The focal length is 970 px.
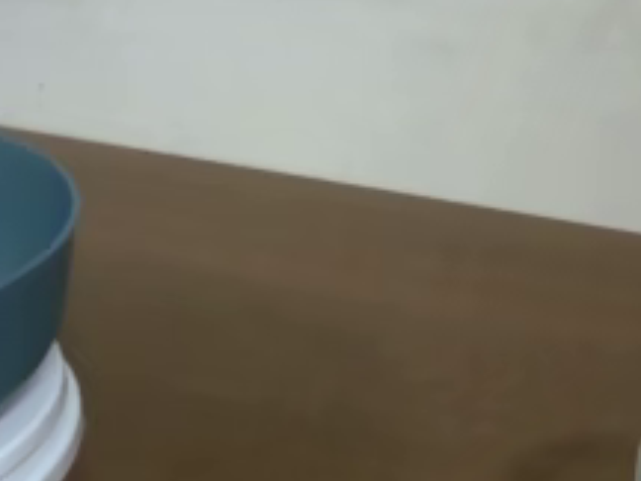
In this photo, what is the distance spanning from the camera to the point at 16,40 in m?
0.669

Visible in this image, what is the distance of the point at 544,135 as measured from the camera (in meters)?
0.597

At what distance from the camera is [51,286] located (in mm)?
315

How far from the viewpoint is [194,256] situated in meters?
0.538

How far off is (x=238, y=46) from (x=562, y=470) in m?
0.358

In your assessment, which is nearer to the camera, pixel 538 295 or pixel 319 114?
pixel 538 295

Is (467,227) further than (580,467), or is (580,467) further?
(467,227)

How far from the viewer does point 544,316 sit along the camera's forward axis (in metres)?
0.503

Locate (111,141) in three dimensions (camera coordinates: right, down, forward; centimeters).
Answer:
(-14.0, -6.6, 68.0)

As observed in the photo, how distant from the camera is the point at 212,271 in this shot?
52.5 cm

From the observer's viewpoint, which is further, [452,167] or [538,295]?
[452,167]

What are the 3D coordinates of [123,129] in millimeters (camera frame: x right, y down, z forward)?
(-131, -74, 674)

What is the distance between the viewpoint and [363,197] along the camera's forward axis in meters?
0.626

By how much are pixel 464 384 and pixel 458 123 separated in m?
0.220

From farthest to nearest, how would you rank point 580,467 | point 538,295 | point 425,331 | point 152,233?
point 152,233 > point 538,295 > point 425,331 > point 580,467

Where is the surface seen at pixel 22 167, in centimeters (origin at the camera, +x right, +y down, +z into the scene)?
(-11.1, -2.7, 37.9)

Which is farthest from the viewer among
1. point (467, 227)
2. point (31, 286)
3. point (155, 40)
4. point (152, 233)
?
point (155, 40)

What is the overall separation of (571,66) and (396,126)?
4.56 inches

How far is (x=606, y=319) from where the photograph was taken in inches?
19.83

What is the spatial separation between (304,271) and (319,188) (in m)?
0.117

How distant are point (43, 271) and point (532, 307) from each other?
0.948 ft

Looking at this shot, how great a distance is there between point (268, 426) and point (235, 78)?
0.296 m

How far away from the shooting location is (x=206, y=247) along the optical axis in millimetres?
550
